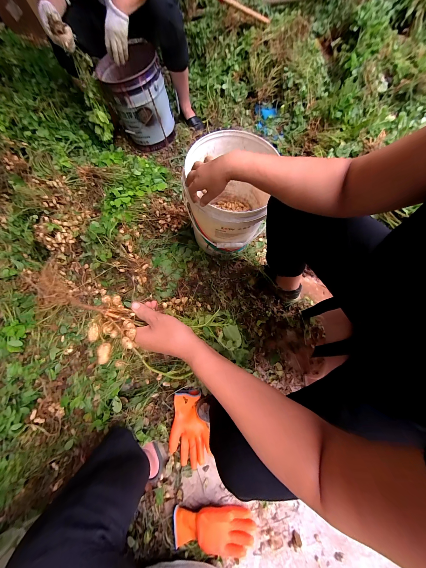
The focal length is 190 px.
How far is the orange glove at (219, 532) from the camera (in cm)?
58.2
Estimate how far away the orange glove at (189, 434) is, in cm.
68.9
